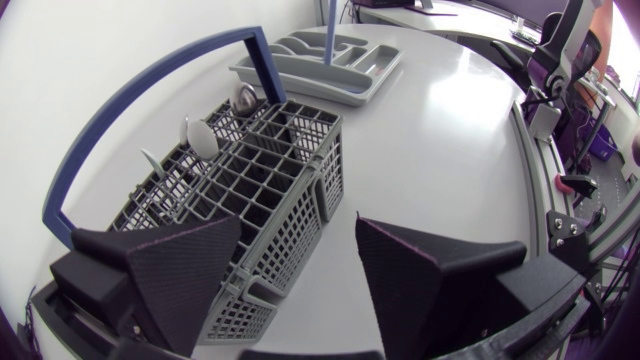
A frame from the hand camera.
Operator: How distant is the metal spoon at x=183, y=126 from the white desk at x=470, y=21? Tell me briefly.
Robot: About 157.5 centimeters, straight-line.
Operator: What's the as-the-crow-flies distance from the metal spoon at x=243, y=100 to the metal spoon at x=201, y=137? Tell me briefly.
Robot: Roughly 6.6 centimeters.
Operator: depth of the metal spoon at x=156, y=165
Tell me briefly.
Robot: Approximately 17.6 centimeters.
